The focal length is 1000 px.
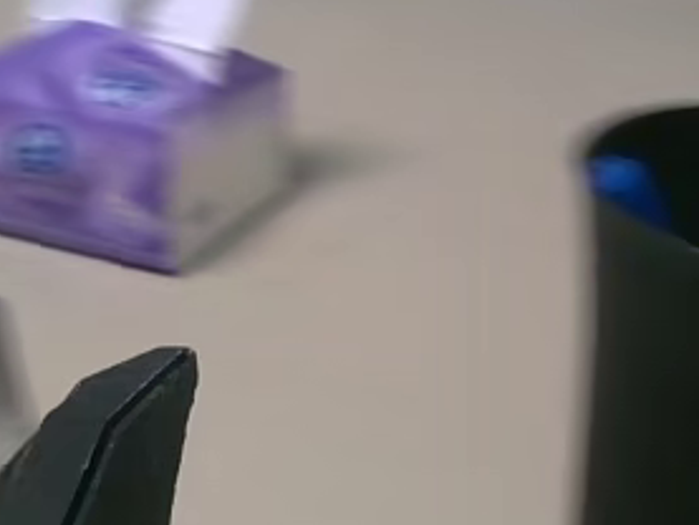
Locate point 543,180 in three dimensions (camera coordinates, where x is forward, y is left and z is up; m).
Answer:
(0.477, -0.092, 0.039)

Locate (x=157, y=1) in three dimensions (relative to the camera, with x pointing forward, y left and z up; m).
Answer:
(0.408, 0.078, 0.106)

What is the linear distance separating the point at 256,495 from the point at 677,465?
0.425 ft

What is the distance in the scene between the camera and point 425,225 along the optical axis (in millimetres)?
432

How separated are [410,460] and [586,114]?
12.83 inches

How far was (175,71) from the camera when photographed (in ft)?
1.288

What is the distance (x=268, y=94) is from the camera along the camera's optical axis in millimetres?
434

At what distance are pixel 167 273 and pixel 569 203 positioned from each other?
18.5 centimetres

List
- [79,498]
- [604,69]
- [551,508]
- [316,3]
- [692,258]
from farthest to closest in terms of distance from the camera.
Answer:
[316,3] → [604,69] → [551,508] → [692,258] → [79,498]

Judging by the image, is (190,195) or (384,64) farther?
(384,64)

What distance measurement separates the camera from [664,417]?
180 mm

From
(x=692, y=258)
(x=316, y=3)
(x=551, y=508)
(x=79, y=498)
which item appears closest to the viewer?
(x=79, y=498)

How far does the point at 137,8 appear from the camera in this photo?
1.336ft

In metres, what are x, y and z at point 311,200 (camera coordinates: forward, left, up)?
(0.454, 0.017, 0.028)

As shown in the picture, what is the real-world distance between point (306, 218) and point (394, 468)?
0.565 ft

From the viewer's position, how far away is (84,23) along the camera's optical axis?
16.04 inches

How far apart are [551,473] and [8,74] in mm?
262

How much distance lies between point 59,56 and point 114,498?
0.331m

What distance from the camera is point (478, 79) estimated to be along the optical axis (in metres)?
0.618

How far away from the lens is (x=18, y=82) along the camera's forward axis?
1.295 feet

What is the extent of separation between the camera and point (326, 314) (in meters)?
0.364

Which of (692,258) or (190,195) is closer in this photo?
(692,258)
